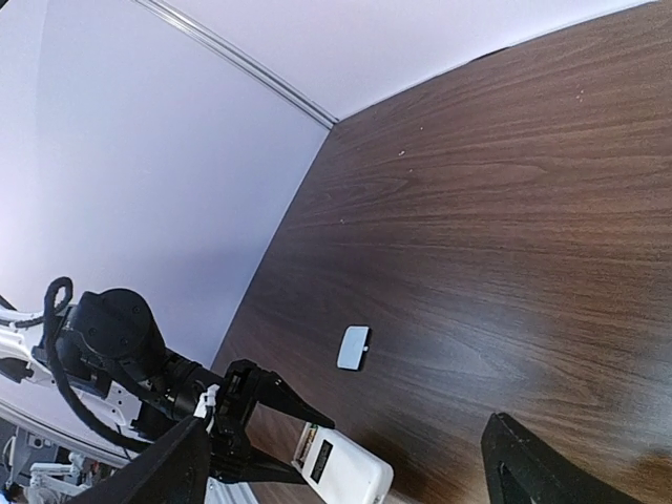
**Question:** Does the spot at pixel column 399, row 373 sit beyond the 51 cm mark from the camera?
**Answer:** No.

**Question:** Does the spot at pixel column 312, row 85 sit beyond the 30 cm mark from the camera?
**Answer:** Yes.

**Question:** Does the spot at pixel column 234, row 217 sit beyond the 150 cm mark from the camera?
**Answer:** No.

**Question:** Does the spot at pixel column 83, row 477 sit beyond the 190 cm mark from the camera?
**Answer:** No.

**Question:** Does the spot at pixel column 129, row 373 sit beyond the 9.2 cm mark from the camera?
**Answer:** Yes.

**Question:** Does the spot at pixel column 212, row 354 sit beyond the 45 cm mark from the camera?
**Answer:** Yes.

